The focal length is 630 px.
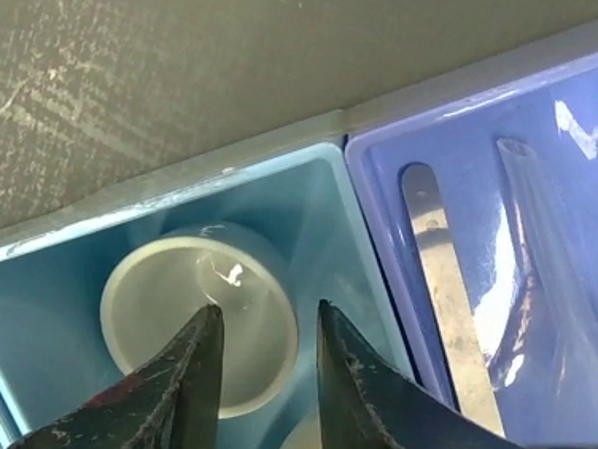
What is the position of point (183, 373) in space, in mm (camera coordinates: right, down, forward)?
(-19, 24, 99)

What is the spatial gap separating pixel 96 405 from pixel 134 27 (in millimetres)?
109

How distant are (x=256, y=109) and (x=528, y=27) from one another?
0.07 meters

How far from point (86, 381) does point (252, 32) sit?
96 mm

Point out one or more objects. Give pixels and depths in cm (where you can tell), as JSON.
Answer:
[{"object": "clear funnel", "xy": [573, 309]}, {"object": "small white round cup", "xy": [159, 309], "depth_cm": 15.0}, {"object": "thin flat rod", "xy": [444, 284]}]

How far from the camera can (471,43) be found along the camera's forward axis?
157mm

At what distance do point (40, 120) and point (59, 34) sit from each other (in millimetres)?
24

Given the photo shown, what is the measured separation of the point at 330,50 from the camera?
0.525 feet

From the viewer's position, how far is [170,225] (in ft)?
0.56

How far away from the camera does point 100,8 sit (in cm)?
16.2

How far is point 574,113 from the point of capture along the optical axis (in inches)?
6.15

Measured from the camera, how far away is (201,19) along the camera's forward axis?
0.16 metres

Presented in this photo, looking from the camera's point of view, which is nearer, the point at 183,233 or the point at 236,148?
the point at 183,233

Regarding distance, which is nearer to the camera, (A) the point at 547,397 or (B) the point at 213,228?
(B) the point at 213,228

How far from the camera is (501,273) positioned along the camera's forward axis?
0.558 ft

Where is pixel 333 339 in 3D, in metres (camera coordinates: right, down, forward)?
(0.006, 0.022, 0.118)

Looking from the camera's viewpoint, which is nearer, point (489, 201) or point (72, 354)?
point (72, 354)

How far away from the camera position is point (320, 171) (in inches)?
6.33
